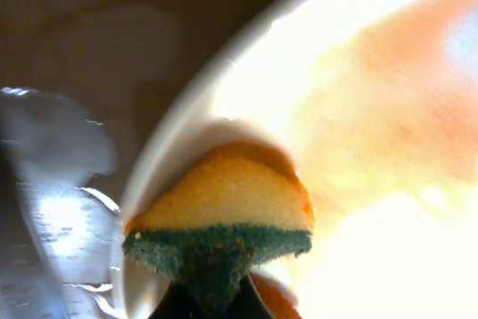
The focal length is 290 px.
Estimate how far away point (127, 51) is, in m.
0.074
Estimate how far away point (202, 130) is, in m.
0.078
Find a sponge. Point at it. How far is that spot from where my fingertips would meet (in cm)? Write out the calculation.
Where the fingertips would meet: at (212, 261), depth ≈ 9.5 cm
Sponge: at (230, 221), depth ≈ 7.0 cm
Ahead = object depth - fingertip depth = 7.0 - 9.5 = -2.5 cm
Right of the fingertips ≈ 0.5 cm
Down from the fingertips ≈ -1.9 cm
Straight-line distance = sqrt(ahead^2 + right^2 + down^2) = sqrt((-2.5)^2 + 0.5^2 + (-1.9)^2) = 3.2 cm
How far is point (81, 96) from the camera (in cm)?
8.1
